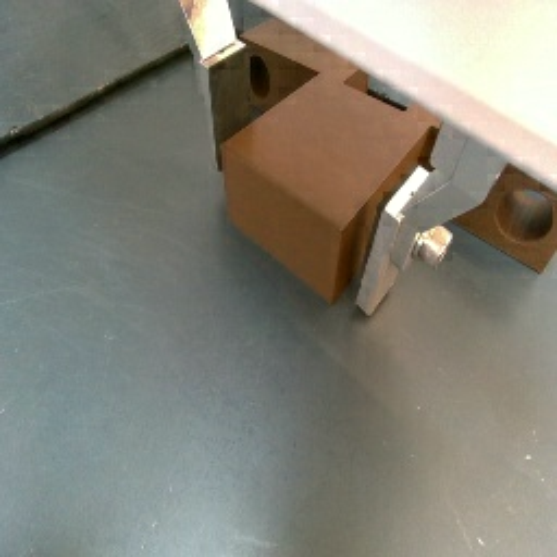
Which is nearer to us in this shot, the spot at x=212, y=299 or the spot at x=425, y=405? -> The spot at x=425, y=405.
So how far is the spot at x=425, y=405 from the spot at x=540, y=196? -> 0.114 m.
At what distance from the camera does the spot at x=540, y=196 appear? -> 0.165 m.
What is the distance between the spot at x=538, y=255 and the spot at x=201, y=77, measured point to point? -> 0.154 m.
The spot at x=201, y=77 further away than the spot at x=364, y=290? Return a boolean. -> True
